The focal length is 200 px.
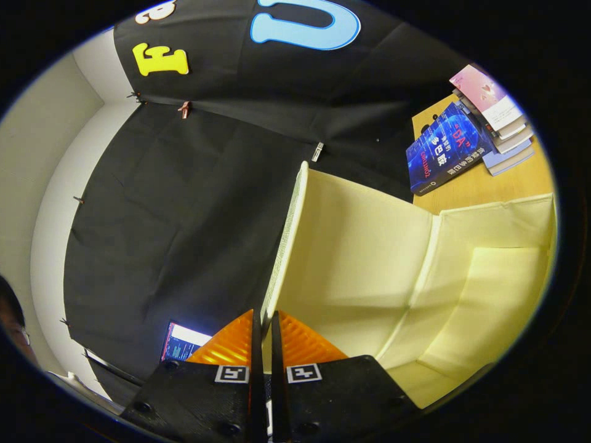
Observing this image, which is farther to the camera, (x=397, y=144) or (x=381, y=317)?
(x=397, y=144)

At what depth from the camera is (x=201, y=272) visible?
0.683 meters

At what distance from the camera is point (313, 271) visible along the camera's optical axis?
0.170 metres

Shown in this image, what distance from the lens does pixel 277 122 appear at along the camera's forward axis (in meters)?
0.855

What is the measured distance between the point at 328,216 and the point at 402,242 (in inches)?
3.78

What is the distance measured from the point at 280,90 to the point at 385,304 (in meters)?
0.906

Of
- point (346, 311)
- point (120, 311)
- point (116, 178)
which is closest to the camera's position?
point (346, 311)

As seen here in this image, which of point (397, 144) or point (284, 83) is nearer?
point (284, 83)

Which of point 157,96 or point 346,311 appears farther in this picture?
point 157,96

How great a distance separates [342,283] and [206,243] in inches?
25.78

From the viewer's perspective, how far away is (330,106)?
74.0 centimetres

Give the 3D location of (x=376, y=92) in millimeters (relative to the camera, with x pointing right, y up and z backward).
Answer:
(332, 563, -574)

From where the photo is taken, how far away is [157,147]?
2.478ft

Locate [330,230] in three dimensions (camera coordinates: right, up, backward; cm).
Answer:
(3.1, -0.9, -17.5)

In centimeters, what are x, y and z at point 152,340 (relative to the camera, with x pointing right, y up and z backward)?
(-61.0, -61.0, -57.3)

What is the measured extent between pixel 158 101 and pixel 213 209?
935 millimetres

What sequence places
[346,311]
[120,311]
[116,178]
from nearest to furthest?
[346,311] < [120,311] < [116,178]

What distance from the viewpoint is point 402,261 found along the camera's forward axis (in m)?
0.197

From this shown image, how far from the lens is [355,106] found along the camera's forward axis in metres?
0.700

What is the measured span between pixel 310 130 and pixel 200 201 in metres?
0.621

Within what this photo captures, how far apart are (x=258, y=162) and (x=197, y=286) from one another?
63.8 cm

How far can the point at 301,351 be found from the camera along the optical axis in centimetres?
8.7

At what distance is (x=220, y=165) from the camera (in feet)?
2.614
